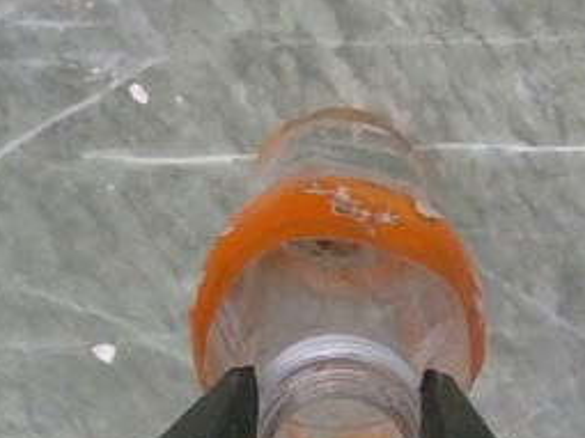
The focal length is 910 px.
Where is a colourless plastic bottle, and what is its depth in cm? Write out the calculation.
Location: (340, 287)
Edges: (209, 253), (470, 384)
Size in the image = √((470 − 209)² + (384 − 253)²) = 292 px
Real size ≈ 5.8 cm
Depth = focal length × real size ÷ size in the image = 910 × 5.8 ÷ 292 = 18.1 cm
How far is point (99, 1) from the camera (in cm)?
32.9
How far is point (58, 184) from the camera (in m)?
0.349
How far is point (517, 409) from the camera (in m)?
0.380
